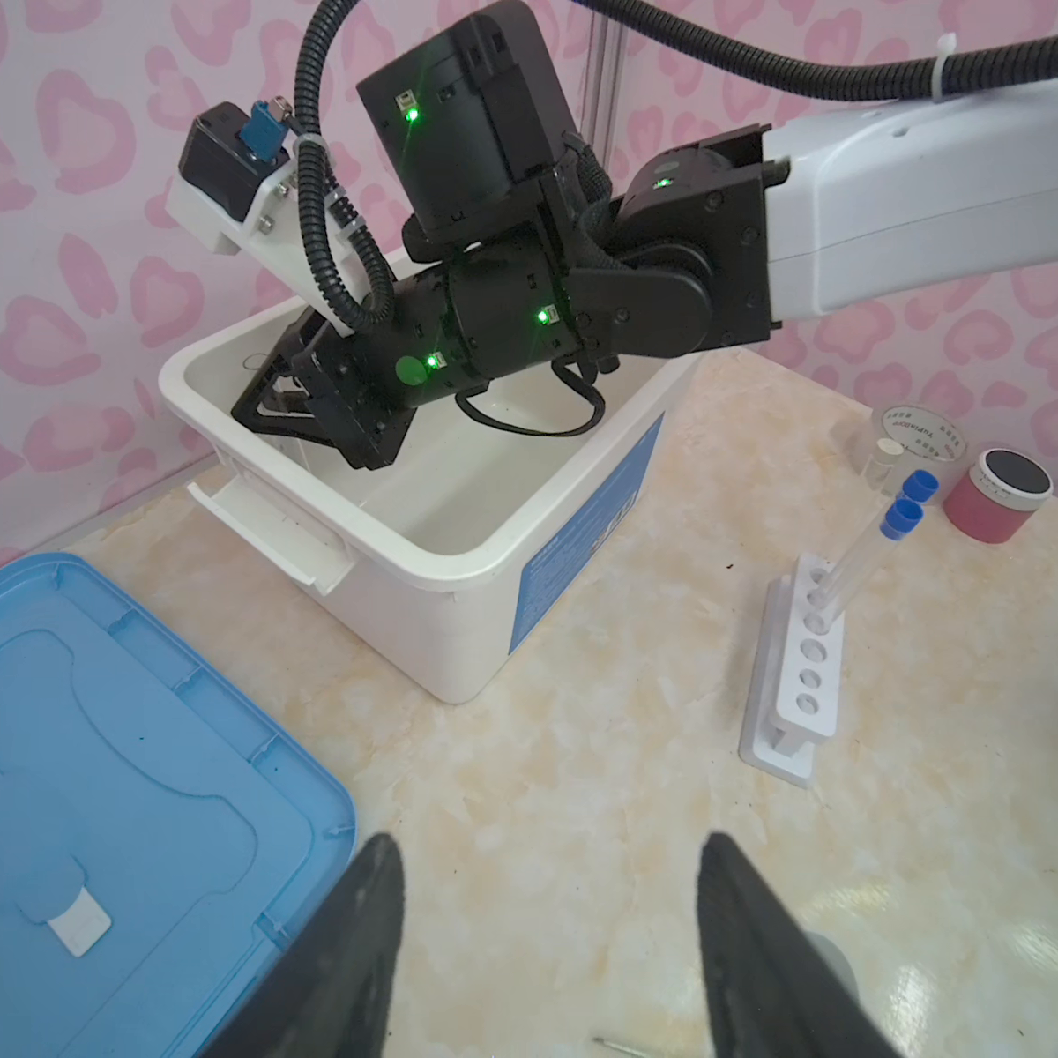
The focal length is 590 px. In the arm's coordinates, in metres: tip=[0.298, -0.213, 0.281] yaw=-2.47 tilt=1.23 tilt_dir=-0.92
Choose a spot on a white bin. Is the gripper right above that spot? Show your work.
White bin: pixel (382, 556)
Going straight down, the gripper lands at: (497, 1051)
Gap right in the picture ≈ -0.063 m
Gap up in the picture ≈ 0.146 m
Picture right, in the arm's axes = (cos(yaw), sin(yaw)) = (cos(-2.47), sin(-2.47)) = (-0.783, -0.622)
Picture up, in the arm's axes = (-sin(yaw), cos(yaw)) = (0.622, -0.783)
Move = gap right × picture right + gap up × picture up = -0.063 × (-0.783, -0.622) + 0.146 × (0.622, -0.783) = (0.140, -0.075) m
Target = tip + move = (0.298, -0.213) + (0.140, -0.075) = (0.438, -0.288) m
Length of the move = √(0.140² + (-0.075)²) = 0.159 m
Lined up (within 0.02 m)? 0.159 ≥ 0.02, so no
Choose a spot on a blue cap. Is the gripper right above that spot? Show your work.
Blue cap: pixel (905, 512)
Going straight down, the gripper lands at: (497, 1051)
Gap right in the picture ≈ 0.210 m
Gap up in the picture ≈ 0.201 m
Picture right, in the arm's axes = (cos(yaw), sin(yaw)) = (cos(-2.47), sin(-2.47)) = (-0.783, -0.622)
Picture up, in the arm's axes = (-sin(yaw), cos(yaw)) = (0.622, -0.783)
Move = gap right × picture right + gap up × picture up = 0.210 × (-0.783, -0.622) + 0.201 × (0.622, -0.783) = (-0.039, -0.288) m
Target = tip + move = (0.298, -0.213) + (-0.039, -0.288) = (0.259, -0.501) m
Length of the move = √((-0.039)² + (-0.288)²) = 0.291 m
Lined up (within 0.02 m)? 0.291 ≥ 0.02, so no
